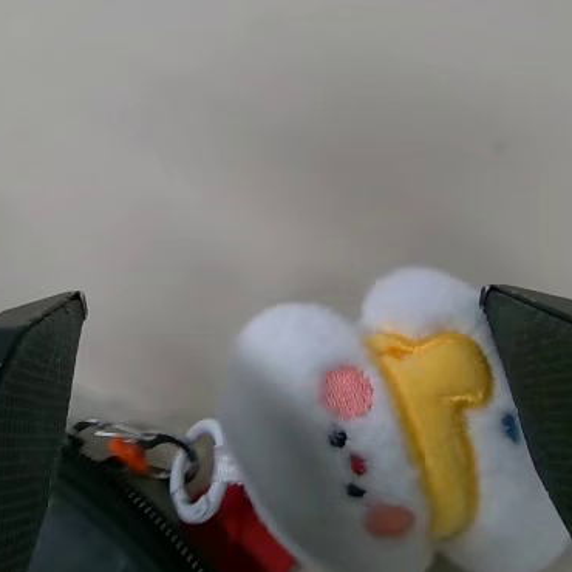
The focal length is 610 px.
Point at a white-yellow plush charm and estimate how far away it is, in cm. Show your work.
Pixel: (391, 430)
Opposite edges: (333, 311), (426, 570)
Apparent size = √((426 − 333)² + (570 − 311)²) = 275 px
Physical size ≈ 5.0 cm
Depth = focal length × physical size ÷ apparent size = 610 × 5.0 ÷ 275 = 11.1 cm
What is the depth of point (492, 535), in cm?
10.9
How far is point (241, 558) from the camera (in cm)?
13.0
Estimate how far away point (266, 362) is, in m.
0.12
